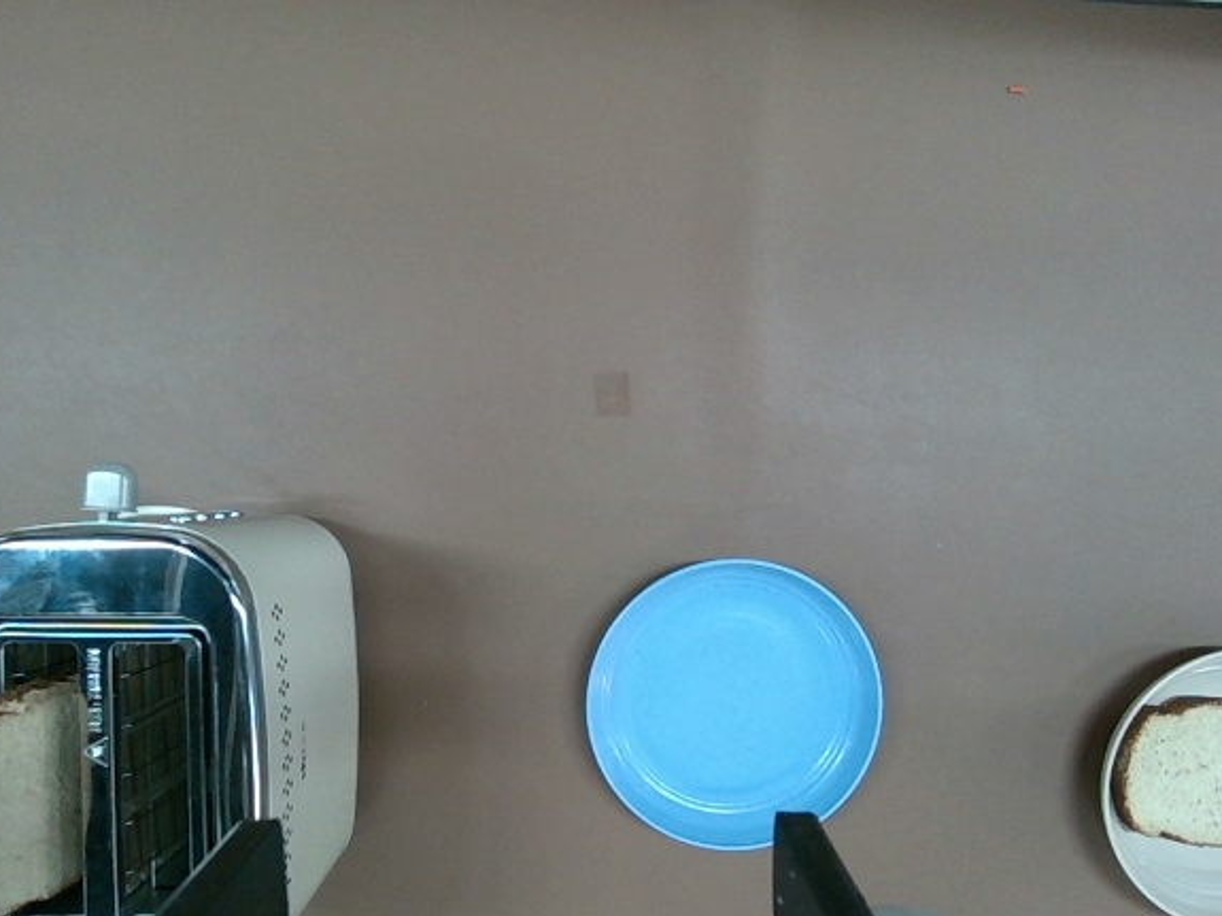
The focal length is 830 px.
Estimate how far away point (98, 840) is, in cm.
39.7
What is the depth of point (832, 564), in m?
0.571
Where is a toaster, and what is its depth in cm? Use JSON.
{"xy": [200, 628], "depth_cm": 39.0}
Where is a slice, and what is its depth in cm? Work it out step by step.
Pixel: (1186, 766)
Opposite edges: (1186, 698), (1186, 842)
Size in the image = 842 - 698 = 144 px
True size ≈ 10.0 cm
Depth = focal length × true size / size in the image = 830 × 10.0 / 144 = 57.6 cm
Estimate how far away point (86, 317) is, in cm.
56.4
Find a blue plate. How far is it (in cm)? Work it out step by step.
Pixel: (734, 706)
Opposite edges: (600, 766), (866, 638)
Size in the image = √((866 - 600)² + (766 - 638)²) = 295 px
True size ≈ 19.9 cm
Depth = focal length × true size / size in the image = 830 × 19.9 / 295 = 56.0 cm
